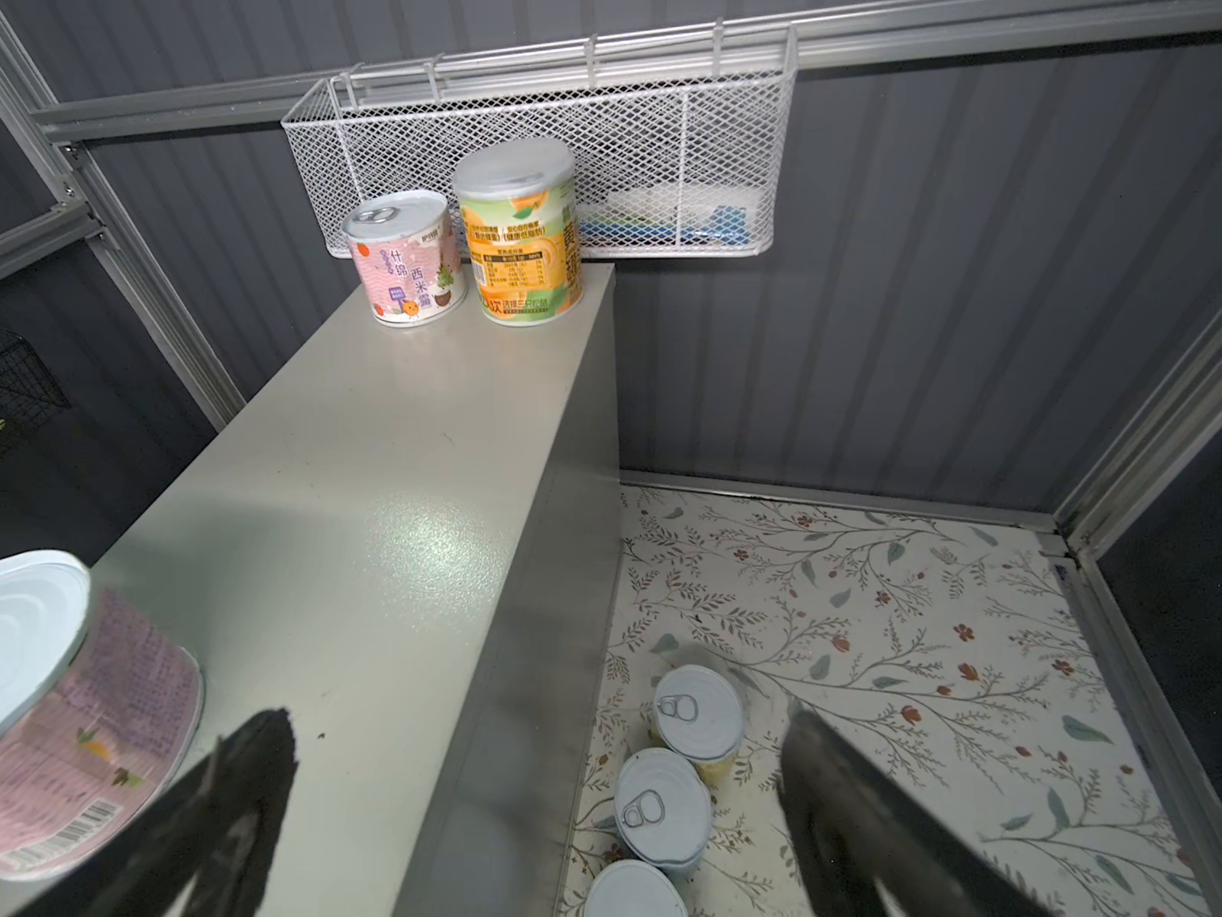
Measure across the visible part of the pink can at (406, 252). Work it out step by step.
Actual size ≈ 9.1 cm
Edge pixels: (390, 194), (425, 322)
Apparent size = √((425 − 390)² + (322 − 194)²) = 133 px
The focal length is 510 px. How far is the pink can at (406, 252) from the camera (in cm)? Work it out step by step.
Depth = focal length × actual size ÷ apparent size = 510 × 9.1 ÷ 133 = 34.9 cm
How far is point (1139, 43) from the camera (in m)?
0.348
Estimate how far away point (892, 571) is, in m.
0.564
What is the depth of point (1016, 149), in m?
0.400
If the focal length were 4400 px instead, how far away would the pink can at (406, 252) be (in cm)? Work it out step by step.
Depth = focal length × actual size ÷ apparent size = 4400 × 9.1 ÷ 133 = 301.1 cm
